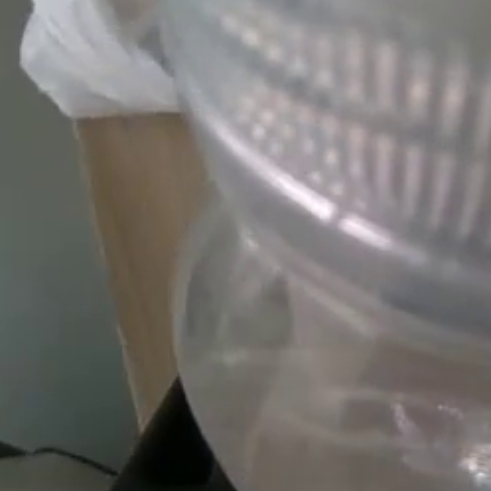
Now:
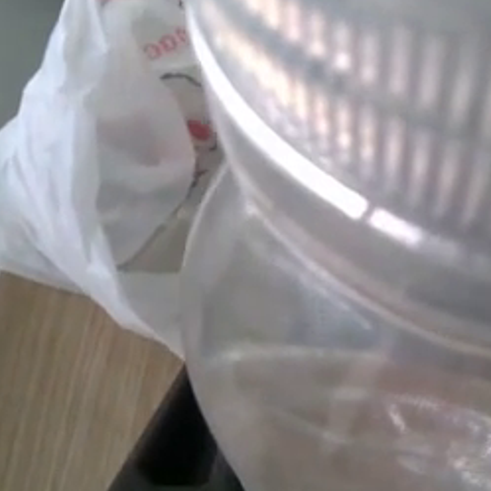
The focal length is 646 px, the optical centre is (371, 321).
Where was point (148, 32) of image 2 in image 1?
out of view
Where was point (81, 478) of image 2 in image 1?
[194, 217]
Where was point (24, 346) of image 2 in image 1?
[118, 162]
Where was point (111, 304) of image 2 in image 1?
[163, 92]
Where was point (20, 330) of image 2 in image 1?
[110, 154]
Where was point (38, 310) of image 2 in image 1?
[115, 140]
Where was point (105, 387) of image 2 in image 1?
[181, 167]
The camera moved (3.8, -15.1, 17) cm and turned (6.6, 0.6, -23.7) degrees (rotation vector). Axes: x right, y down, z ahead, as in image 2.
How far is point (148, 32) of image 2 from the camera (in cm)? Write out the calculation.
Same point in image 1: out of view, so can't triangulate
Estimated depth: about 40.8 cm
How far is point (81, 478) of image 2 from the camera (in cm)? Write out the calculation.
Same point in image 1: (194, 217)
Lens distortion: small
With the camera's turn undone = (194, 217) rotated by (-6.6, -0.6, 23.7) degrees = (231, 228)
Disparity in y = 228 - 478 = -250 px
Pixels from centre = 228 - 321 = -93 px
Depth = (focal length * move down - pixels from centre * move ahead) / disparity = (646 * (-15.1) - (-93) * 17) / (-250) = (-9754.6 - (-1581)) / (-250) = -8173.6 / (-250) = 32.7 cm
